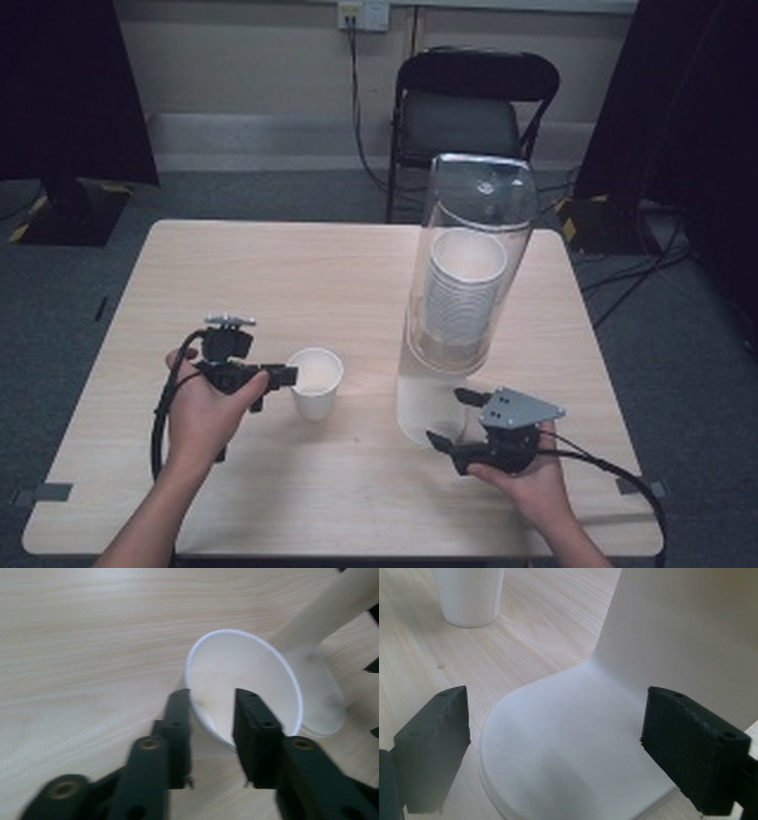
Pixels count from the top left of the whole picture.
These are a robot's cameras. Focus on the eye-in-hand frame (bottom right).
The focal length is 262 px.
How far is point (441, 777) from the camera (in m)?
0.075
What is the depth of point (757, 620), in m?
0.118
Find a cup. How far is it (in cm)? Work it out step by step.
Pixel: (468, 581)
Edge pixels: (437, 585), (501, 585)
Apparent span = 501 - 437 = 64 px
Physical span ≈ 5.6 cm
Distance = focal length · physical span / apparent span = 262 · 5.6 / 64 = 22.9 cm
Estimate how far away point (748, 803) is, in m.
0.064
